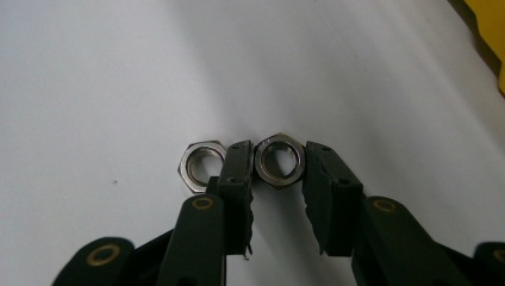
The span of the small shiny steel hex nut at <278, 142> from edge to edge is 2 centimeters.
